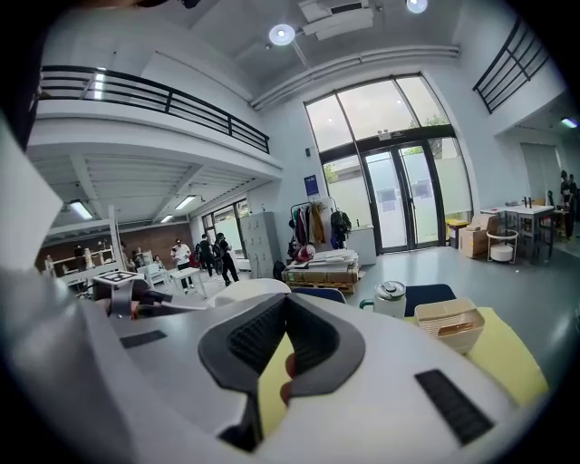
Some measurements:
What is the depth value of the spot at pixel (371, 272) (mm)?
roughly 2237 mm
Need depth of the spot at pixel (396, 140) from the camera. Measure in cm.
roughly 231.1 cm
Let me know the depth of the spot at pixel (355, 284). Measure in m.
roughly 2.025 m
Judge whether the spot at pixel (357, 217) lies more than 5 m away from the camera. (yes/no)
no
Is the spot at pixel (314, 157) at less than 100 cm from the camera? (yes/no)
no
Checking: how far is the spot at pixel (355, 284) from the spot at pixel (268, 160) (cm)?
roughly 307.2 cm
